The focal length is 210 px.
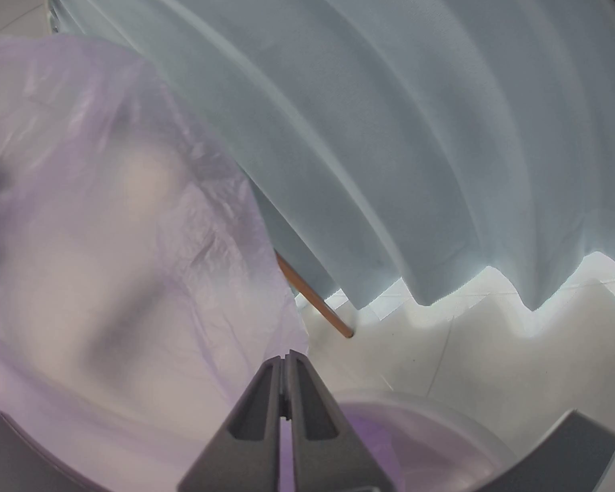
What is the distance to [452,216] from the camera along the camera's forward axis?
30.2 cm

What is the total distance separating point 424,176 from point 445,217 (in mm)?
77

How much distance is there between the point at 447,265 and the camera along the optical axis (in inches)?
13.16

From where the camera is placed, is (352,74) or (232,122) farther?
(232,122)

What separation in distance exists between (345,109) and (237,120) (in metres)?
0.220

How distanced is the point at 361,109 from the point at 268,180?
0.715 feet

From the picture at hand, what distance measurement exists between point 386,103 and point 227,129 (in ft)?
0.961

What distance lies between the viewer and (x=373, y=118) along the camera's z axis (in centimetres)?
25.4

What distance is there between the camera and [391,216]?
0.307 meters

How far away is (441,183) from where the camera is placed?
0.932 ft

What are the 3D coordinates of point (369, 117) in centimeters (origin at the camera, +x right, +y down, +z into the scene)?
(8.8, -17.6, 25.4)

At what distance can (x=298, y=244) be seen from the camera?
1.563 feet

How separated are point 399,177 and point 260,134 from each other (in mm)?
262

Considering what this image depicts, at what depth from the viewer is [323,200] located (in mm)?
410

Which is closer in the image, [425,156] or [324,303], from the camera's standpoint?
[425,156]

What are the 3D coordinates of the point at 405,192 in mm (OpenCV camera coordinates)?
(147, -80, 292)

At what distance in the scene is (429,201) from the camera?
29.5cm

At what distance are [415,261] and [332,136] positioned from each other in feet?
0.783

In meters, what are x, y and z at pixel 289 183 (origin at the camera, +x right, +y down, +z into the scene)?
(-0.034, -0.122, 0.399)

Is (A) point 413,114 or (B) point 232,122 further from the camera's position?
(B) point 232,122

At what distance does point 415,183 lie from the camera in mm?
286
